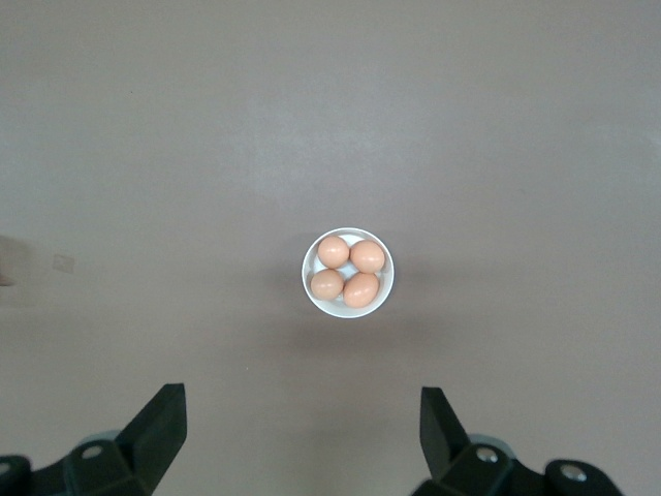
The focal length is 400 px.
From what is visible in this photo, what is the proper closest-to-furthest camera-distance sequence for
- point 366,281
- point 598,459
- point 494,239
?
point 366,281 < point 494,239 < point 598,459

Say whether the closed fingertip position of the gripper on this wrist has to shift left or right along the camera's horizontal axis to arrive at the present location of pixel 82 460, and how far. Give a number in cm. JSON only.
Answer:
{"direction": "left", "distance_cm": 5.3}

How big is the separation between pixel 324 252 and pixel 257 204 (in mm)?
125

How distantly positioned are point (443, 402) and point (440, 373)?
0.487m

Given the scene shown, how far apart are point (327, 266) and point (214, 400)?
0.276 m

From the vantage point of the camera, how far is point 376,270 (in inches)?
20.58

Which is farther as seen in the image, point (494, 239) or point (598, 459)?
point (598, 459)

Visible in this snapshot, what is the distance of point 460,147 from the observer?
546 mm

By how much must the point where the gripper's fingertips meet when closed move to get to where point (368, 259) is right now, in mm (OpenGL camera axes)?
(56, 47, -353)

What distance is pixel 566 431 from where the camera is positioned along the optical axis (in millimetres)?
595

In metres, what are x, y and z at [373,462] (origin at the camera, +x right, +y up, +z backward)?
(0.061, -0.325, -0.606)

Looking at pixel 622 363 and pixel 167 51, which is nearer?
pixel 167 51

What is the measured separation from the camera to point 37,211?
564mm

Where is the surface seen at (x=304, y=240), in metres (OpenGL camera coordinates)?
(-0.041, 0.013, -0.565)

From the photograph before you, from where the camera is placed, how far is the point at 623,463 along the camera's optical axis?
600 mm

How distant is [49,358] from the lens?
0.591 meters

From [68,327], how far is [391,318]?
47.6 centimetres

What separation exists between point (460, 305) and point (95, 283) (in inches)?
20.82

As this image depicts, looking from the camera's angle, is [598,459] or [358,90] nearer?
[358,90]

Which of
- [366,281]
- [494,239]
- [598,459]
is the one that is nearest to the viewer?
[366,281]

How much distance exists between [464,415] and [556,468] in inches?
21.71

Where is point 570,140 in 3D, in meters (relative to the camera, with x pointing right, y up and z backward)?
(0.325, 0.150, -0.543)

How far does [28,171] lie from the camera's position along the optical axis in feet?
1.829

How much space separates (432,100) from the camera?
1.768ft

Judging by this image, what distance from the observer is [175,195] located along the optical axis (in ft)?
1.836

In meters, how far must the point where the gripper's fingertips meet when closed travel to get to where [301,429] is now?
0.487

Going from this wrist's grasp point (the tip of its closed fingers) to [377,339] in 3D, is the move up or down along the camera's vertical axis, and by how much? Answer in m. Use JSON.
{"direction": "down", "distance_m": 0.071}
